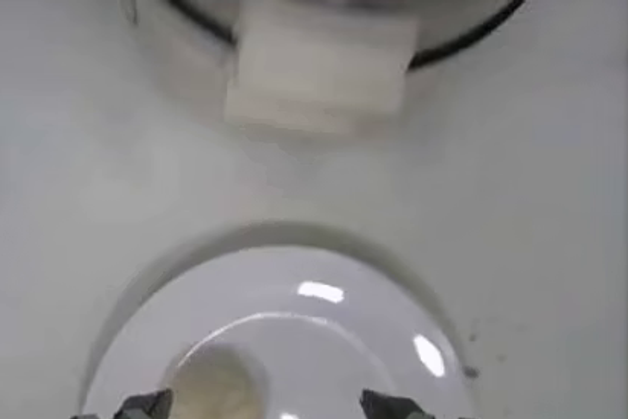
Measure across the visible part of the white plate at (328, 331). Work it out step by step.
Physical span ≈ 26.7 cm
Opposite edges: (111, 343), (451, 350)
Apparent span = √((451 − 111)² + (350 − 343)²) = 340 px
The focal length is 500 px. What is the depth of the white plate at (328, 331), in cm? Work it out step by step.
Distance from the camera = focal length × physical span ÷ apparent span = 500 × 26.7 ÷ 340 = 39.3 cm
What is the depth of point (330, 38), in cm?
21.6
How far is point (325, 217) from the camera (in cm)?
41.8
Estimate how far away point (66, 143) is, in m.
0.406
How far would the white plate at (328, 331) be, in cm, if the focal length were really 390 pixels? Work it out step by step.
Distance from the camera = focal length × physical span ÷ apparent span = 390 × 26.7 ÷ 340 = 30.6 cm
